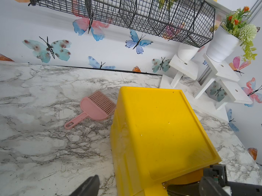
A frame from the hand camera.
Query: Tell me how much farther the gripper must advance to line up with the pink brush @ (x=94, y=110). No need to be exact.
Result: That'd be 35 cm.
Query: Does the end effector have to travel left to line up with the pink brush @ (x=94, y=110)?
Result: yes
